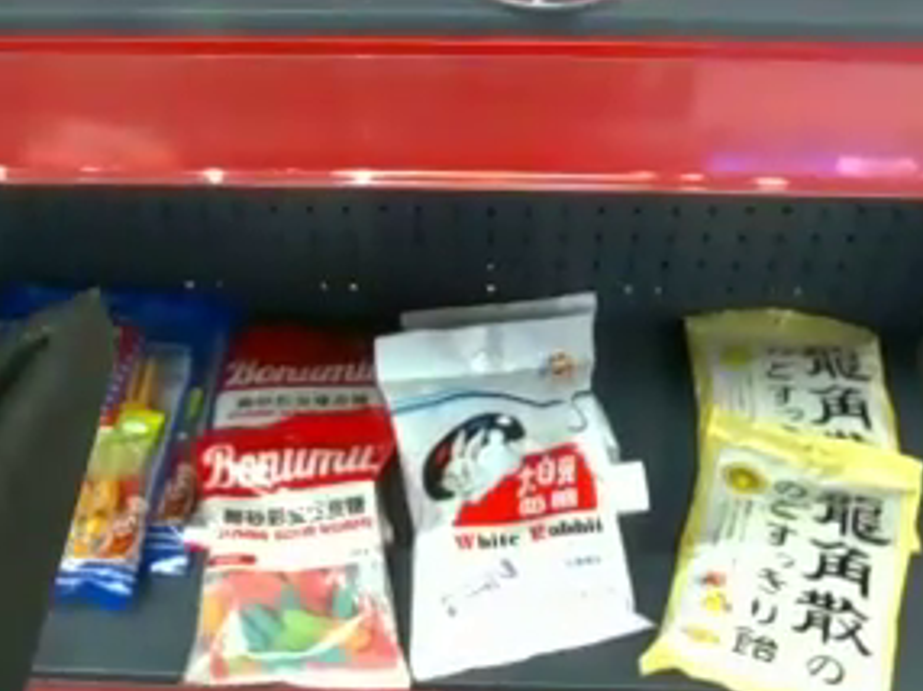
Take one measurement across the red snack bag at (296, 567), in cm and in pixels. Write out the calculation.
True size ≈ 16.2 cm
Edges: (296, 418), (296, 682)
Size in pixels = 682 - 418 = 264 px
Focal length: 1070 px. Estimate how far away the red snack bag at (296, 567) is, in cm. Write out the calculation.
Distance from the camera = focal length · true size / size in pixels = 1070 · 16.2 / 264 = 65.7 cm
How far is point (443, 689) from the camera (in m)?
0.598
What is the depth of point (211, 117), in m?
0.294
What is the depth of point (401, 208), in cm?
71.5
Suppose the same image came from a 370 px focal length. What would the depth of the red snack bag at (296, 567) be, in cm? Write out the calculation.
Distance from the camera = focal length · true size / size in pixels = 370 · 16.2 / 264 = 22.7 cm
